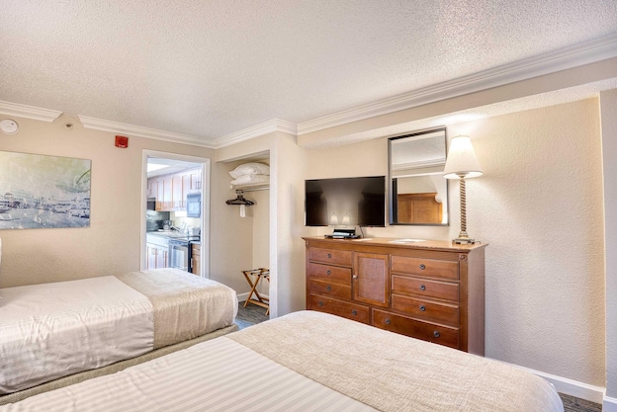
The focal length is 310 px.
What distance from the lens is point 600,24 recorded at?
1769 millimetres

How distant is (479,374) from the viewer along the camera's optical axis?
1132 mm

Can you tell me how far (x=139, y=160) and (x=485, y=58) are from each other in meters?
3.78

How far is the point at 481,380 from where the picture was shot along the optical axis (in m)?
1.09

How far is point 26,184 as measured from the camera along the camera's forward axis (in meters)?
3.09

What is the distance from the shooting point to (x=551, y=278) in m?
2.39

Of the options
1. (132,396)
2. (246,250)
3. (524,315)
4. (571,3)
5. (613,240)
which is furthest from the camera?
(246,250)

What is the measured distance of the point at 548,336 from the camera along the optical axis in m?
2.39

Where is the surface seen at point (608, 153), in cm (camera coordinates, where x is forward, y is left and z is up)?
(208, -203, 35)

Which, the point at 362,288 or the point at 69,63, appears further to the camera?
the point at 362,288

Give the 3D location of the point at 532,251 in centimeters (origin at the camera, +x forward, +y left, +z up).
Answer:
(248, -180, -37)

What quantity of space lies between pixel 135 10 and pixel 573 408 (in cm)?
374

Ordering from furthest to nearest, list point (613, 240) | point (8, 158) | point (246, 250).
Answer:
point (246, 250) > point (8, 158) > point (613, 240)

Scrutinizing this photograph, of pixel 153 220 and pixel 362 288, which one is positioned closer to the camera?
pixel 362 288

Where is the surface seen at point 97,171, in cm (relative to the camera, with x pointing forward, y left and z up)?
(352, 243, 40)

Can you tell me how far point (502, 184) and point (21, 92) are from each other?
168 inches

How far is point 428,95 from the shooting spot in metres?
2.65

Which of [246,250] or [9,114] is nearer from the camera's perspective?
[9,114]

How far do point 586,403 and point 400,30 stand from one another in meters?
2.86

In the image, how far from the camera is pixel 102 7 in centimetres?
161

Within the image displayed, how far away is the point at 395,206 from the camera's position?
3.22 m

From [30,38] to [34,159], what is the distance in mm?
1782

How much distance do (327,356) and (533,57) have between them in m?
2.36
